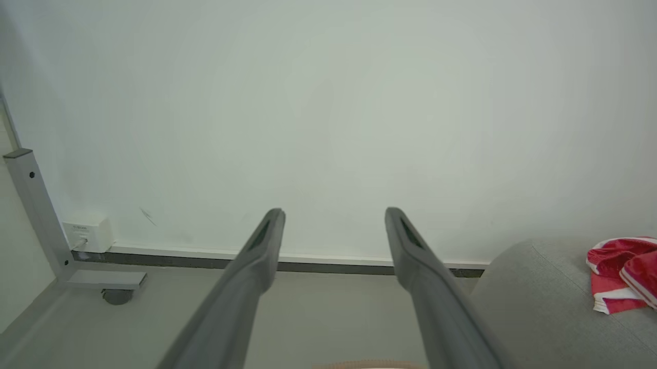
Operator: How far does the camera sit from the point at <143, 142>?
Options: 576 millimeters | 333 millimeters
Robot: 576 millimeters
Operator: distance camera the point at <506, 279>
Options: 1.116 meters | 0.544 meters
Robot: 0.544 meters
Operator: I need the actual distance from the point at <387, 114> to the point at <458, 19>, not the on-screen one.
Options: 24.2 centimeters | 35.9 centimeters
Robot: 24.2 centimeters
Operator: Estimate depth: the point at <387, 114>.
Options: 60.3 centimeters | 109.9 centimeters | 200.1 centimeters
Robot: 60.3 centimeters
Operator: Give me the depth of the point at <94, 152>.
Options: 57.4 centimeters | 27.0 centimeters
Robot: 57.4 centimeters
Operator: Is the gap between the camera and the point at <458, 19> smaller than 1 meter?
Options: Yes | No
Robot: Yes
